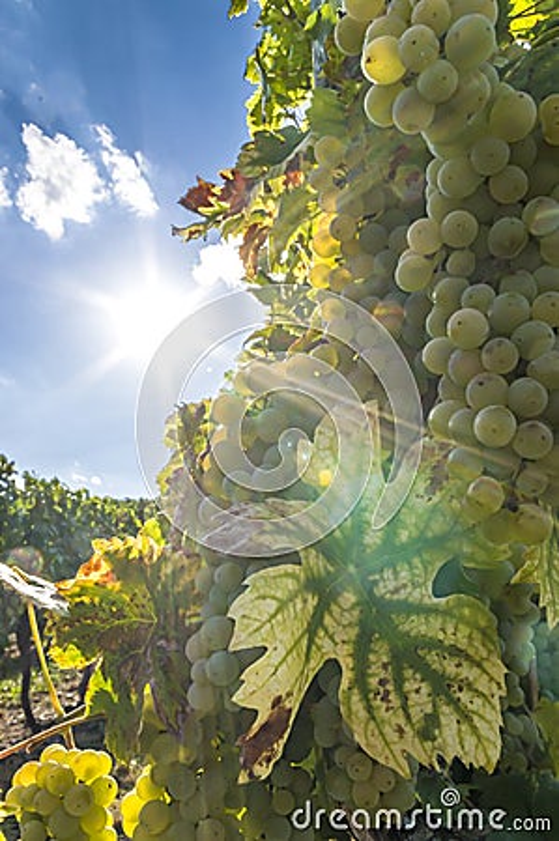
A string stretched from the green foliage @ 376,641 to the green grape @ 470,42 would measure 18.7cm.
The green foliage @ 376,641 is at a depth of 40.5cm.
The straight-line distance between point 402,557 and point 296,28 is 30.1cm.
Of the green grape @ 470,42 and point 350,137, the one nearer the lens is the green grape @ 470,42.
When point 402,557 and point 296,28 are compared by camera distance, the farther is point 296,28.
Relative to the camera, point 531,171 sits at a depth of 38.9cm.
